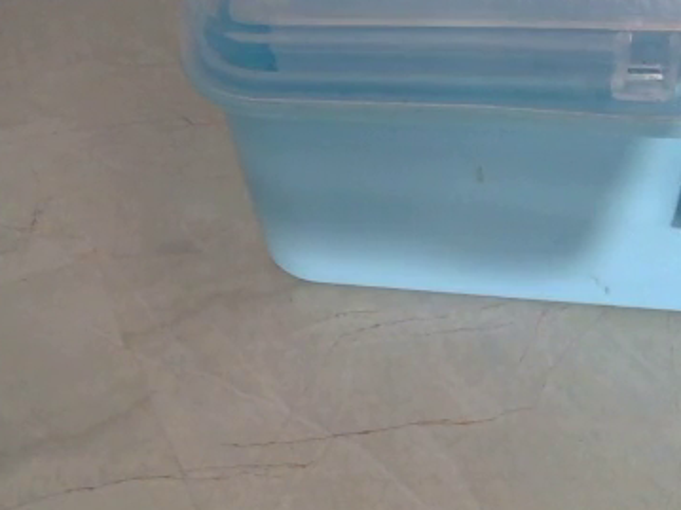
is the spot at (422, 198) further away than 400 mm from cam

no

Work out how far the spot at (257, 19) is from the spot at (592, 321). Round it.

11 cm

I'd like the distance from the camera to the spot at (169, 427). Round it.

18 cm

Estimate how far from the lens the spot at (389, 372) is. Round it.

19 cm

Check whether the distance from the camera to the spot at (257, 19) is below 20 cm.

yes

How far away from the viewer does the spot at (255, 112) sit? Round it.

16 cm

